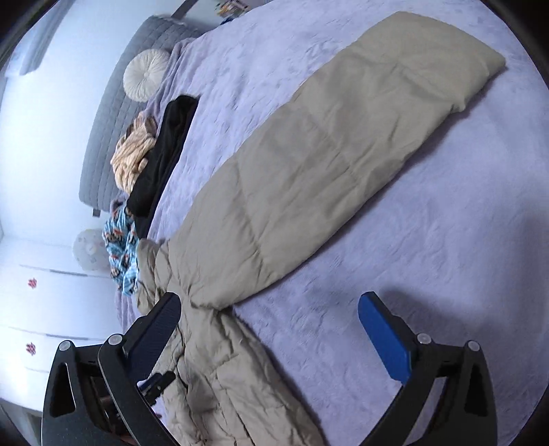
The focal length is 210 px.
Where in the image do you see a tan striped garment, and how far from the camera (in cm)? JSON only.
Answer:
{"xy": [134, 154], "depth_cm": 80.0}

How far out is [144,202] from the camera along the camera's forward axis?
58.7cm

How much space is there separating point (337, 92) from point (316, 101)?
0.02 metres

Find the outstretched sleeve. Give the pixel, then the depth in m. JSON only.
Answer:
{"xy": [343, 147], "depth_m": 0.144}

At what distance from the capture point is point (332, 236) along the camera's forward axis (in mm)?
147

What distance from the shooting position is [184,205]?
1.294ft

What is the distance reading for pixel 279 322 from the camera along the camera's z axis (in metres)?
0.17

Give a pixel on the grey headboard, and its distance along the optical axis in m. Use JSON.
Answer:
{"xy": [113, 113], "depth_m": 1.034}

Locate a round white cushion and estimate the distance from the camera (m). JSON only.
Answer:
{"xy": [146, 73], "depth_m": 0.874}

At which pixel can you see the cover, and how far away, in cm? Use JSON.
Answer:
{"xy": [446, 240], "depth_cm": 8.9}

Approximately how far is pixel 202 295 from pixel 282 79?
0.930 feet

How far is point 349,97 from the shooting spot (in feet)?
0.46

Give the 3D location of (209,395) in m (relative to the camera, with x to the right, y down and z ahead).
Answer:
(-0.081, 0.225, 0.221)

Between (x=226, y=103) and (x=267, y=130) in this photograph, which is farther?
(x=226, y=103)

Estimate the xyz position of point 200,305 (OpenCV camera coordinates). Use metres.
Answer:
(-0.081, 0.087, 0.235)

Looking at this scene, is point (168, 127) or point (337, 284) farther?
point (168, 127)

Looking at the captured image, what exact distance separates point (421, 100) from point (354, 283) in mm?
142

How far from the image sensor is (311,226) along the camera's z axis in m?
0.15

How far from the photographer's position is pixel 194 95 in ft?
1.72

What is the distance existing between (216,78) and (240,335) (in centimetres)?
54.1

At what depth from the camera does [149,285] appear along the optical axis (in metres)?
0.42

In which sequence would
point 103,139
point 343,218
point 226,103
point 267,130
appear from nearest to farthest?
point 343,218, point 267,130, point 226,103, point 103,139
